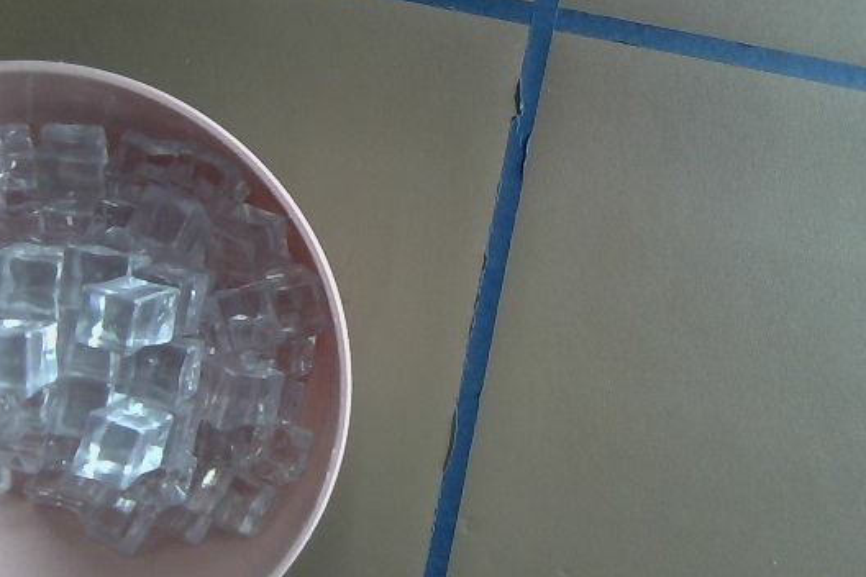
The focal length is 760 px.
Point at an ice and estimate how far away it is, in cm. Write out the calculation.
Location: (128, 313)
Edges: (83, 308), (172, 322)
Span in the image = sqrt((172 - 83)^2 + (322 - 308)^2) = 90 px
Real span ≈ 3.2 cm
Depth = focal length * real span / span in the image = 760 * 3.2 / 90 = 27.0 cm
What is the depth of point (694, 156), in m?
0.337
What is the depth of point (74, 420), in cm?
28.4
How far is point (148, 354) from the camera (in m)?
0.284
